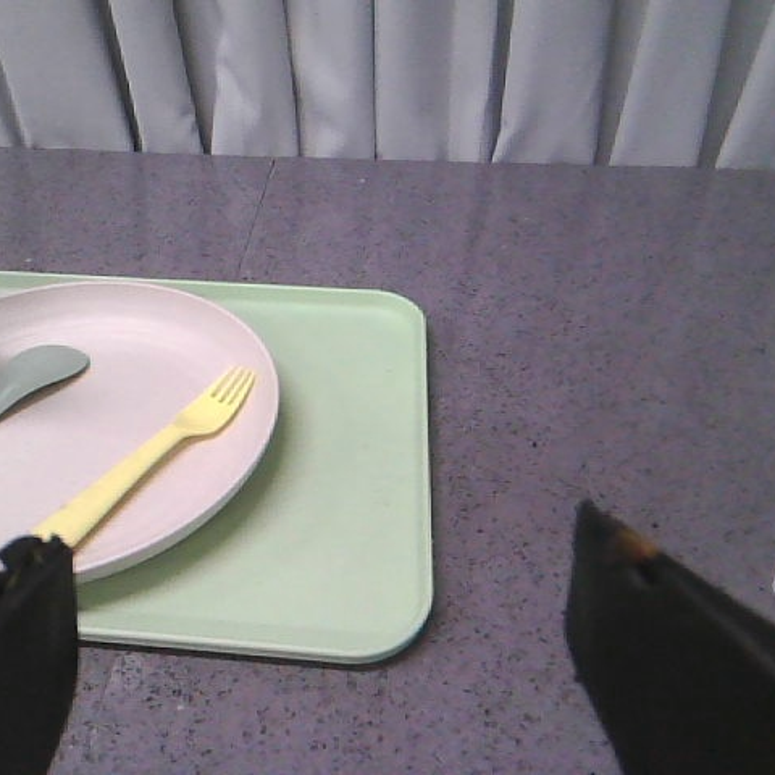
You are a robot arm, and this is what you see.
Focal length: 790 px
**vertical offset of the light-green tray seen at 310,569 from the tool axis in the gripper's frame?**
13.9 centimetres down

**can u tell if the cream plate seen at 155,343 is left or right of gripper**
left

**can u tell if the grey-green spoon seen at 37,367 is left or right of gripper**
left

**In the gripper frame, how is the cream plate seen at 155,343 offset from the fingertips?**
9.2 centimetres to the left, 8.2 centimetres down, 35.5 centimetres forward

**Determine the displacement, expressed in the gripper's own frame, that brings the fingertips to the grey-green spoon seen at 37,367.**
15.2 centimetres to the left, 8.5 centimetres down, 32.0 centimetres forward

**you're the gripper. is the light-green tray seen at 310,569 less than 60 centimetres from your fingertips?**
yes

